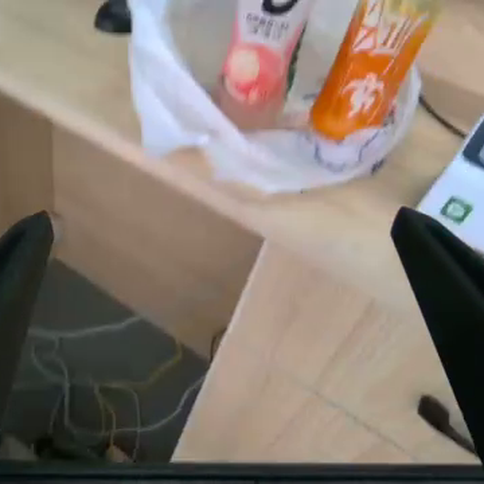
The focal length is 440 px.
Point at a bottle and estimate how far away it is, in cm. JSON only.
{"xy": [390, 22], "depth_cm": 34.1}
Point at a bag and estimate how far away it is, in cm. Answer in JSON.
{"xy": [283, 160], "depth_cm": 32.9}
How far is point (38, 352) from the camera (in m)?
1.240
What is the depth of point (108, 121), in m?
0.373
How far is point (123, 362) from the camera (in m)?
1.250
